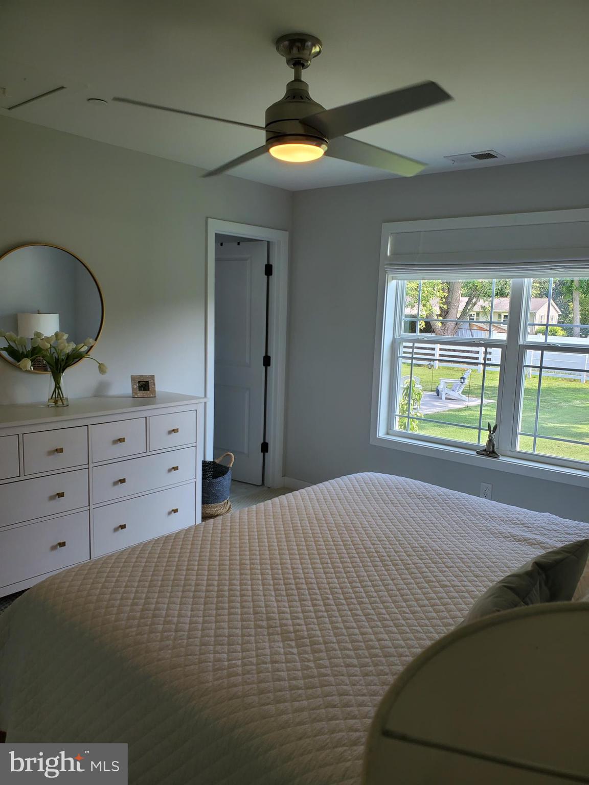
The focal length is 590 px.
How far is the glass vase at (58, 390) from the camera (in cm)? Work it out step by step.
Edges: (59, 373), (57, 407)
Actual span: about 18.5 cm
Span in pixels = sqrt((59 - 57)^2 + (407 - 373)^2) = 34 px
Distance = focal length * actual span / span in pixels = 590 * 18.5 / 34 = 321.0 cm
